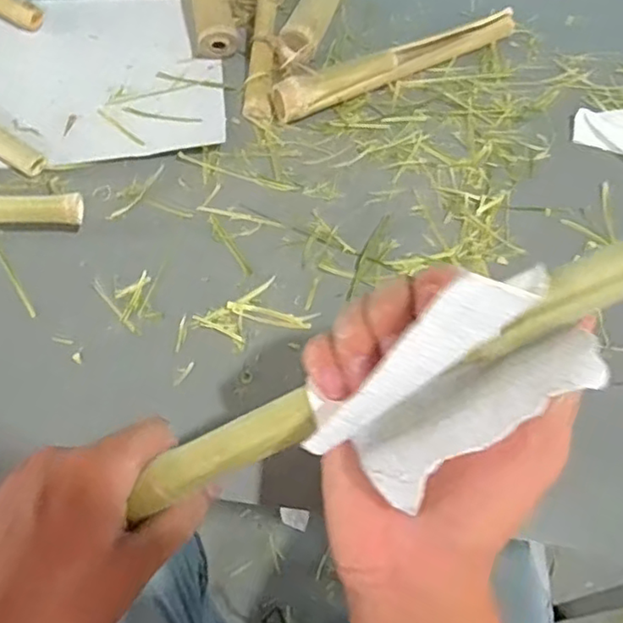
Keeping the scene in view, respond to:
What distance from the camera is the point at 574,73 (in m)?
0.579

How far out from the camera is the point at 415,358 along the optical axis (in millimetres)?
233

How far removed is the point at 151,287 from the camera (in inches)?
16.66

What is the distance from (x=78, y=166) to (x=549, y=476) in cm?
40.3

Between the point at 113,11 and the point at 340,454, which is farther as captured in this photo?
the point at 113,11

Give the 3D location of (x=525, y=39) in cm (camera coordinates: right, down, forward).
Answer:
(21.1, -26.9, 60.2)

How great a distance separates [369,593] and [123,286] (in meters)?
0.260

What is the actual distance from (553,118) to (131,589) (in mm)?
489

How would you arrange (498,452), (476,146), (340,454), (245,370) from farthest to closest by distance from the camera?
(476,146) → (245,370) → (340,454) → (498,452)

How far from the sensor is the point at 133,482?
284 millimetres

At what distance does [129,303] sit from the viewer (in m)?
0.415

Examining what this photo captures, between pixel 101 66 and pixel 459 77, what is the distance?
325mm

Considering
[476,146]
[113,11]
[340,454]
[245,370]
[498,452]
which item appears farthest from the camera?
[113,11]

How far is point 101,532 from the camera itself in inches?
10.60

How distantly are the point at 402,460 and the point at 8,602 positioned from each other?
161mm

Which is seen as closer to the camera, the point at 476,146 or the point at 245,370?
the point at 245,370

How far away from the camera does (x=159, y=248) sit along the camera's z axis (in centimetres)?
44.0

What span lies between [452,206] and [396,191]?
0.145ft

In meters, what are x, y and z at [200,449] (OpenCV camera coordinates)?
(-0.049, 0.061, 0.279)

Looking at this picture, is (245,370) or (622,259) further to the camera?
(245,370)

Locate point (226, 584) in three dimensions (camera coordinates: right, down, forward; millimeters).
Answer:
(-144, 455, 1078)

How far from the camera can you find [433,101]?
1.775 feet

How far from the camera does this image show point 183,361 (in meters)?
0.391
